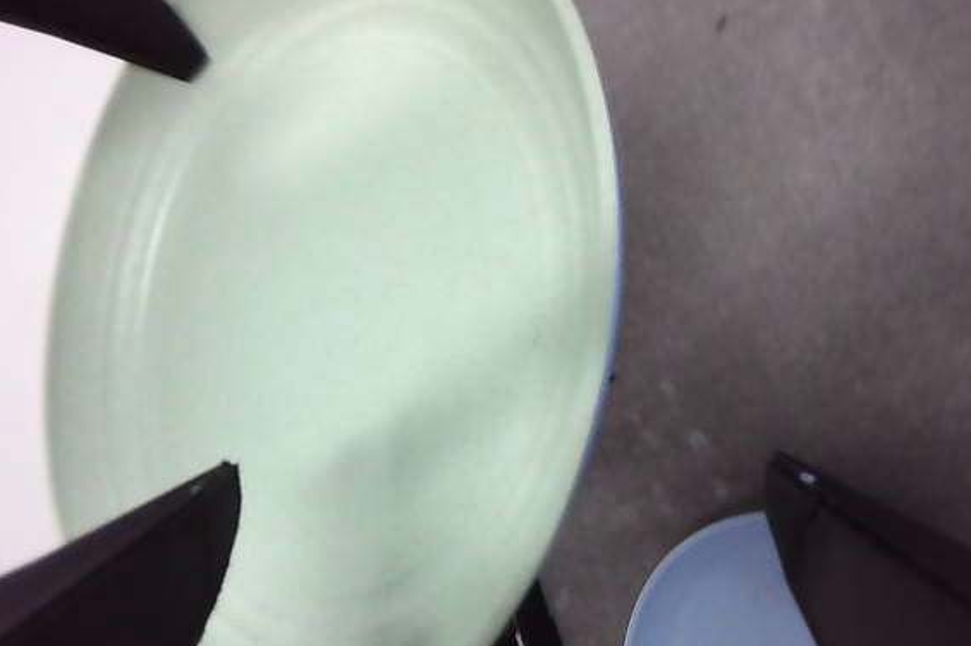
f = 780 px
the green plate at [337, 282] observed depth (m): 0.204
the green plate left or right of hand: left
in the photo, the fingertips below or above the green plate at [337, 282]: below
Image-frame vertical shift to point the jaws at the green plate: up
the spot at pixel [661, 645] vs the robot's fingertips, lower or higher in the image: lower
